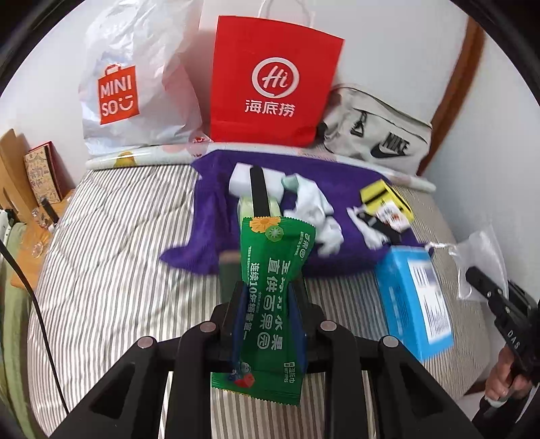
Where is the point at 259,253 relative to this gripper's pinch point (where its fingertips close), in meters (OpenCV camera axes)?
(-0.005, -0.023, 0.000)

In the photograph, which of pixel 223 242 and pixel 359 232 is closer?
pixel 223 242

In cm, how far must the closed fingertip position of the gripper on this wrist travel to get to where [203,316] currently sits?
11.9

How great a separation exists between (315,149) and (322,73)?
0.642 feet

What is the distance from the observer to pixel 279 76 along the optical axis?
0.968 feet

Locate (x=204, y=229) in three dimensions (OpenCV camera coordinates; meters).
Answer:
(-0.071, -0.005, 0.231)

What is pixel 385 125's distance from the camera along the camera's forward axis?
0.374 meters

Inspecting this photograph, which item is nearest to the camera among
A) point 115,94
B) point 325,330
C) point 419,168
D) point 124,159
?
point 325,330

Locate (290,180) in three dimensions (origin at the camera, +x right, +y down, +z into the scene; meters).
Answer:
(0.034, -0.077, 0.288)

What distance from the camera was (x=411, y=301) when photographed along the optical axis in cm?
19.7

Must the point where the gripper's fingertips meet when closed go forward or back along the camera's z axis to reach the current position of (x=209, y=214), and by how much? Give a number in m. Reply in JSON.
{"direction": "forward", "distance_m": 0.115}

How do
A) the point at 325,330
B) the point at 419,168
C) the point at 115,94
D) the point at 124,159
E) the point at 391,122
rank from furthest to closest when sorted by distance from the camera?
the point at 419,168 → the point at 391,122 → the point at 124,159 → the point at 115,94 → the point at 325,330

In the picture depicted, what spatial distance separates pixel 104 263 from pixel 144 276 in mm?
69

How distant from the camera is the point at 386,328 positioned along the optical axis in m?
0.232

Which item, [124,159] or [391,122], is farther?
[391,122]

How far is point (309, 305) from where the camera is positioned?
3.62 inches

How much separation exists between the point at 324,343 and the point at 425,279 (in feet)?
0.797

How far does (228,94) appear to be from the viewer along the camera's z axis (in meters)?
0.316

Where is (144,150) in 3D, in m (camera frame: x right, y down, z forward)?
(-0.220, -0.152, 0.305)

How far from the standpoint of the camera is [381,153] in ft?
1.344

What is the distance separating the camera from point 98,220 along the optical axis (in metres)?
0.247

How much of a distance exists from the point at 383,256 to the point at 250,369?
238 mm

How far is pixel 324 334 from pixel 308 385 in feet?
0.549

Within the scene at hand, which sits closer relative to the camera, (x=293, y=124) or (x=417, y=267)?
(x=417, y=267)

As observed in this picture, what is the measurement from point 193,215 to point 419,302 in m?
0.313

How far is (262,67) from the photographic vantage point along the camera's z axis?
0.277 meters

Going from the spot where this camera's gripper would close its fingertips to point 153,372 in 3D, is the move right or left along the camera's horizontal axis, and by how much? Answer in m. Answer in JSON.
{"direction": "left", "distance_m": 0.039}
